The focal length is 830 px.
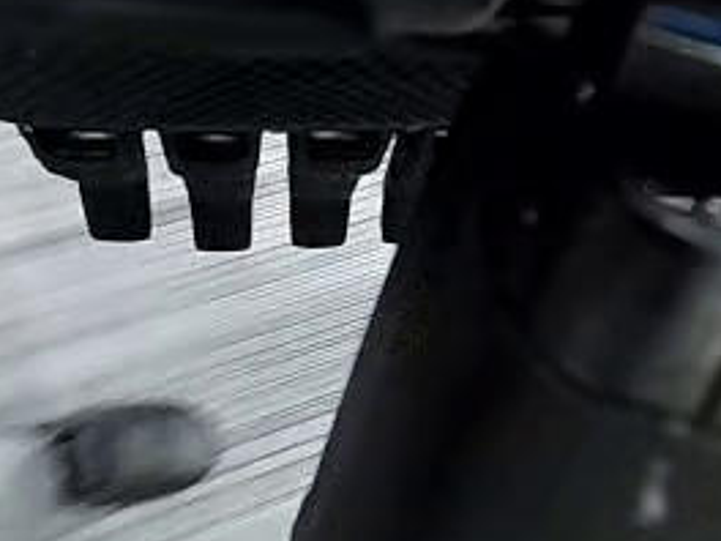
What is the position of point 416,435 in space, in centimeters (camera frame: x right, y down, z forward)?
(0.4, 1.2, 5.7)

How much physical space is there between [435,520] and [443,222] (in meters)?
0.021

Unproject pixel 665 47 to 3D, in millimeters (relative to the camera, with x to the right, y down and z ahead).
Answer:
(19, -14, 57)

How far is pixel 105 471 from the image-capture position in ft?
1.709

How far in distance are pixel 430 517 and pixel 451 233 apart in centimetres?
2.0

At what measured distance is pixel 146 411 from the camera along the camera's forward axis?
54.6cm

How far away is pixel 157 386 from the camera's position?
56.8cm

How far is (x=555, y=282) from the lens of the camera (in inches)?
2.06

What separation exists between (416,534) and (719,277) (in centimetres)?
2.6

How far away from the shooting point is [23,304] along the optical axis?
54.9 centimetres

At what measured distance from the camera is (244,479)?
0.577m

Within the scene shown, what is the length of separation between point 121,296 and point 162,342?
4.4cm

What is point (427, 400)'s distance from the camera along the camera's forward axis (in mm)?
57

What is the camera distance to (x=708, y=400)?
4.9 centimetres

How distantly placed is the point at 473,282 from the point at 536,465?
0.041 ft

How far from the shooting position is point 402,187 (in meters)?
0.125

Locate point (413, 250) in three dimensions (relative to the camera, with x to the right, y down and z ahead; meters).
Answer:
(0.004, -0.001, 0.062)
